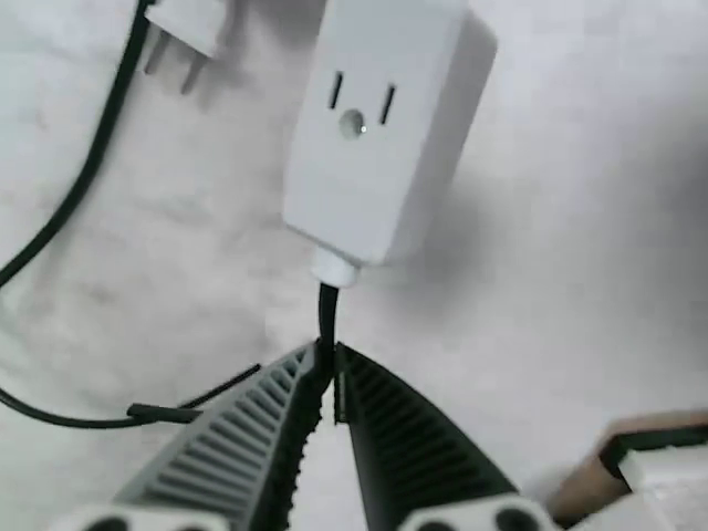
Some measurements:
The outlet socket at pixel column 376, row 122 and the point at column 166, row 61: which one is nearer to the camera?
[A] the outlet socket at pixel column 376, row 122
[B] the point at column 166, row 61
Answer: A
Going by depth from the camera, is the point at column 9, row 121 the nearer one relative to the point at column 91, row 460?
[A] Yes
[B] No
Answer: A
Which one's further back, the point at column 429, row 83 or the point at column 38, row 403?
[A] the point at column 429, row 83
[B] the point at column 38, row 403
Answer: B
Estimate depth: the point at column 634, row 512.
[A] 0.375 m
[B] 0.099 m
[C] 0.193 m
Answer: C
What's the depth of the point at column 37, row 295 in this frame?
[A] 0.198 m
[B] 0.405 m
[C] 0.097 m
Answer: A
